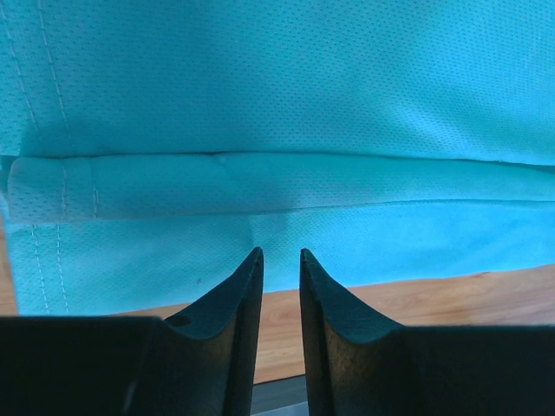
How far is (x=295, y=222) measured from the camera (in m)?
0.156

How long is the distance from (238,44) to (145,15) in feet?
0.076

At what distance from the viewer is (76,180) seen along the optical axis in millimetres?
96

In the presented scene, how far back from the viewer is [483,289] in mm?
346

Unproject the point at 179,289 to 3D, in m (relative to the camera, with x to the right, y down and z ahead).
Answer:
(-0.048, 0.036, 0.155)

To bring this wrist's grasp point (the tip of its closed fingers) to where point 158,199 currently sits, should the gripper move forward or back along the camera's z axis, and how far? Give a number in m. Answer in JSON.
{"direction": "back", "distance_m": 0.044}

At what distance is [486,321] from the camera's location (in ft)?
1.532

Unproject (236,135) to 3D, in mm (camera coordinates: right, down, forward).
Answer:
(-15, -24, 108)

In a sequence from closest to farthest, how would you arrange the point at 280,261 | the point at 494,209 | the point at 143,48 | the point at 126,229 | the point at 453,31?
the point at 143,48
the point at 453,31
the point at 126,229
the point at 280,261
the point at 494,209

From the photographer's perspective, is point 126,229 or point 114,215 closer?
point 114,215

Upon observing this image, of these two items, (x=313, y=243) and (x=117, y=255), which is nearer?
(x=117, y=255)

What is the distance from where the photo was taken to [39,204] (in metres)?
0.092

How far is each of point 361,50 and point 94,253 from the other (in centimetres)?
12.0

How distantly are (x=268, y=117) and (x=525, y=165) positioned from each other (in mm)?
154

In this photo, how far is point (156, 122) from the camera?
0.097m

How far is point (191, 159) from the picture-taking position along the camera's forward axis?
0.357ft

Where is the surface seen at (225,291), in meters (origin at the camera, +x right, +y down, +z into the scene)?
(-0.016, 0.023, 0.095)

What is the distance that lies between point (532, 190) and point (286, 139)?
0.517ft

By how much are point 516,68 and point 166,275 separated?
0.537 ft

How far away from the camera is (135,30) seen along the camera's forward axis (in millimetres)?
80

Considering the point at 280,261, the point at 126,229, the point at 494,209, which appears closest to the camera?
the point at 126,229

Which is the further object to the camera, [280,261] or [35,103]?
[280,261]

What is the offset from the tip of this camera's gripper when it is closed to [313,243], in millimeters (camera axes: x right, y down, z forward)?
(16, -3, 23)

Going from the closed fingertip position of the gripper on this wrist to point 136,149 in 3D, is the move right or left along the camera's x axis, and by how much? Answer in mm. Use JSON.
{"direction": "left", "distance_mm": 43}

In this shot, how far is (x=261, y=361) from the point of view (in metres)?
0.313

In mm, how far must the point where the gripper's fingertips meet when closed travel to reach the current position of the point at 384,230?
70
